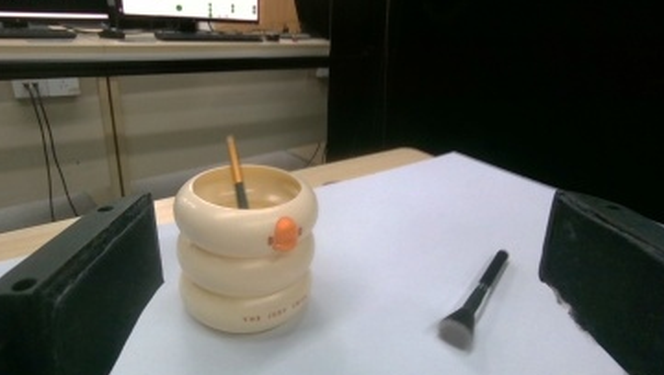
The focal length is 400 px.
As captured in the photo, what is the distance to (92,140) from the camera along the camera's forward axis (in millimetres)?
1302

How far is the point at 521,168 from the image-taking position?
4.168 feet

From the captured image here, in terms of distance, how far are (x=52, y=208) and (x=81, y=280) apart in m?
1.516

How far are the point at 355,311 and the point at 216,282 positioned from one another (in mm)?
117

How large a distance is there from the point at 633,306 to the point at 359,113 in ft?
5.050

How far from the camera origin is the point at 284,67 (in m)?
1.277

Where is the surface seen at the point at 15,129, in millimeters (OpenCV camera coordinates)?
(-952, -174, 1133)

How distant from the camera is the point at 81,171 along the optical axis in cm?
131.2

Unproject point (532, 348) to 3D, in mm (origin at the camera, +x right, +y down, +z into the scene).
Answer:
(148, 119, 304)

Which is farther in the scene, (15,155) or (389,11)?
(389,11)

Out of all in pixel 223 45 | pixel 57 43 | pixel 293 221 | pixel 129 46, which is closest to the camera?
pixel 293 221

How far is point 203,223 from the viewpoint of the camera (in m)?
0.250

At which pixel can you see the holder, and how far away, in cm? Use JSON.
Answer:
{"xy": [247, 245], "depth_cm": 24.9}

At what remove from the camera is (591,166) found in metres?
1.104

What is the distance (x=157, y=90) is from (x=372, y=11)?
2.717 ft

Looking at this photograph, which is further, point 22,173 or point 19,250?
point 22,173

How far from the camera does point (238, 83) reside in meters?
1.625

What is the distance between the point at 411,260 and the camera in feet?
1.297
